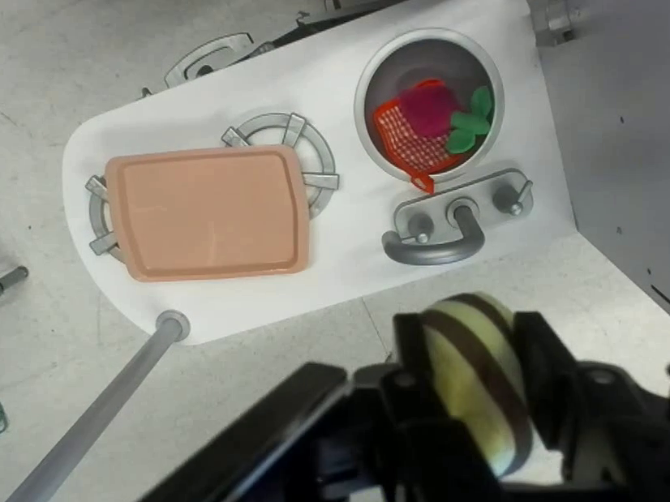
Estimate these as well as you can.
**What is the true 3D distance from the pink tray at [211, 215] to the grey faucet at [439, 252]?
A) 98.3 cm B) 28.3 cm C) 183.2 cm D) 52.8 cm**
B)

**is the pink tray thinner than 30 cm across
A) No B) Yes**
B)

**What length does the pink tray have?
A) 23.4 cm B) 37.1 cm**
A)

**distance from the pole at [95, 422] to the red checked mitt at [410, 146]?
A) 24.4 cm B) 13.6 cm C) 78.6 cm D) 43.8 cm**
D)

